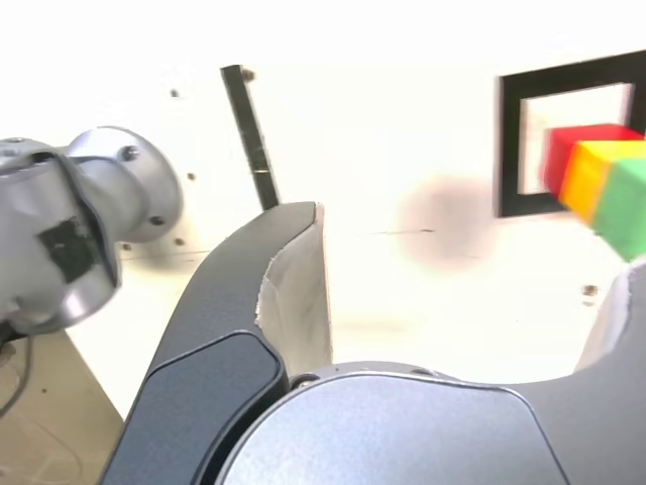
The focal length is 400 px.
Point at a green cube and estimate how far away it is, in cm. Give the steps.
Position in the image: (620, 216)
Edge pixels: (619, 161), (619, 254)
Span in the image = 254 - 161 = 93 px
Actual span: about 4.7 cm
Depth = focal length * actual span / span in the image = 400 * 4.7 / 93 = 20.2 cm
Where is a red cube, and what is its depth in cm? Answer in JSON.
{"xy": [561, 138], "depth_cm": 25.7}
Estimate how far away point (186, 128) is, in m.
0.313
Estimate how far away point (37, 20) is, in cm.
29.0
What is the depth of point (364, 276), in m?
0.358
